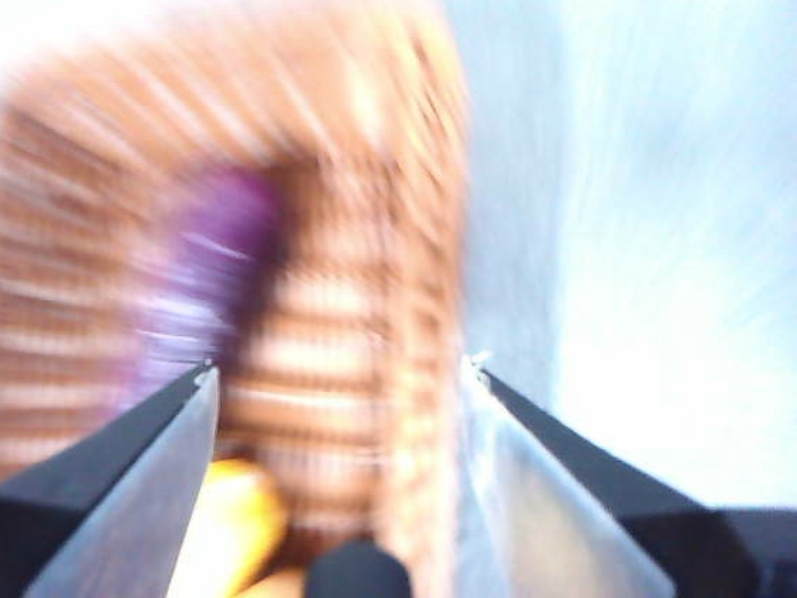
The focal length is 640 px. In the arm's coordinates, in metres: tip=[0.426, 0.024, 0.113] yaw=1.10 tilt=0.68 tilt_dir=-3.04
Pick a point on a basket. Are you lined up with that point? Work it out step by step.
Basket: pixel (331, 90)
Where the gripper would land if it went straight down: (440, 377)
Offset right in the image ≈ -0.034 m
Offset up in the image ≈ 0.095 m
Image right, in the arm's axes = (cos(yaw), sin(yaw)) = (cos(1.10), sin(1.10)) = (0.454, 0.891)
Image up, in the arm's axes = (-sin(yaw), cos(yaw)) = (-0.891, 0.454)
Move = offset right * image right + offset up * image up = -0.034 * (0.454, 0.891) + 0.095 * (-0.891, 0.454) = (-0.100, 0.013) m
Target = tip + move = (0.426, 0.024) + (-0.100, 0.013) = (0.326, 0.037) m
Length of the move = sqrt((-0.100)^2 + 0.013^2) = 0.101 m
Lined up (within 0.02 m)? 0.101 >= 0.02, so no
